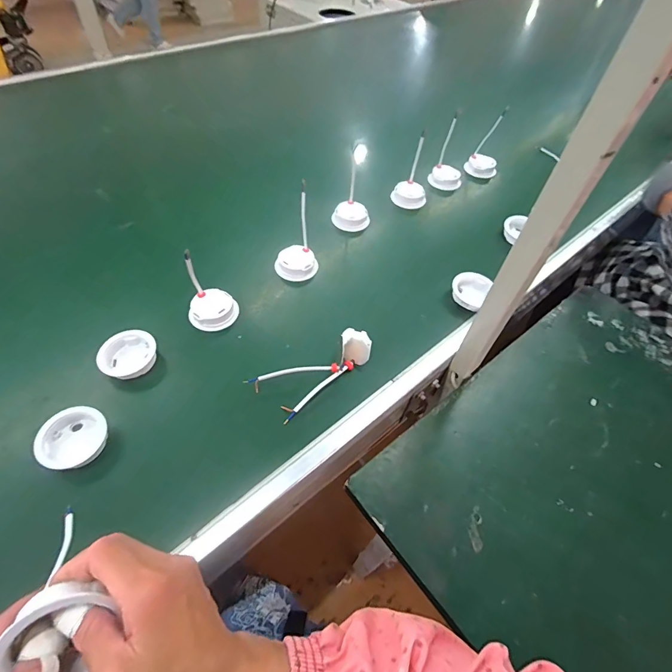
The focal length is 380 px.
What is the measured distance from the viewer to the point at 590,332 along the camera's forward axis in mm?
628

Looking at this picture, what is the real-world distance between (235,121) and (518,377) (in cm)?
168.1

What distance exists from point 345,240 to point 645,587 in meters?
0.634

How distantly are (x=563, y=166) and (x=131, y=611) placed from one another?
454mm

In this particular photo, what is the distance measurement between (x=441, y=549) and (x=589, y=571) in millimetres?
162

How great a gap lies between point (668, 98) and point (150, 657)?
228.7 cm

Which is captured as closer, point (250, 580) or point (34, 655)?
point (34, 655)

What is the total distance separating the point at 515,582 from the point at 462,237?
0.591 m

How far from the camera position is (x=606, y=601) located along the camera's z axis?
1.330 ft

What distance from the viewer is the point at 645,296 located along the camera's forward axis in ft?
2.768

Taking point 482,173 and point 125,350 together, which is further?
point 482,173

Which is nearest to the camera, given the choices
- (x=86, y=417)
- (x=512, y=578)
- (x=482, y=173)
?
(x=512, y=578)

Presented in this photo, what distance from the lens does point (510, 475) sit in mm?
487

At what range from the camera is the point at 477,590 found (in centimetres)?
40.9

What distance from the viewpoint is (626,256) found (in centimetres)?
95.5

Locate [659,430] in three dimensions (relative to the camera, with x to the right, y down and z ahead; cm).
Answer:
(44.4, 13.0, 52.6)

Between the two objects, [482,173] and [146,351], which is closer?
[146,351]

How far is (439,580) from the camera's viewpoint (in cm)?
41.2

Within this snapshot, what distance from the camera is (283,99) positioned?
176.1 centimetres

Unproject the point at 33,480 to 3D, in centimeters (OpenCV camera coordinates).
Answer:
(-87.2, 41.7, 110.4)

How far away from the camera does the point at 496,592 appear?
40.7 centimetres

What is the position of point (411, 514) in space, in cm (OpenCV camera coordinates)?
(8.9, 21.0, 45.1)

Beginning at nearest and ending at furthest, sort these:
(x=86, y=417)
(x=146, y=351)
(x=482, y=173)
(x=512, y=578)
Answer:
1. (x=512, y=578)
2. (x=86, y=417)
3. (x=146, y=351)
4. (x=482, y=173)
